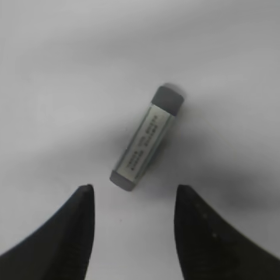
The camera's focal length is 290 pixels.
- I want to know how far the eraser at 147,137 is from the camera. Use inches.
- Approximately 6.0 in
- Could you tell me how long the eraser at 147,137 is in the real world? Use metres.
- Approximately 0.063 m
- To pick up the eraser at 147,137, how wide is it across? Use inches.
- Approximately 0.6 in
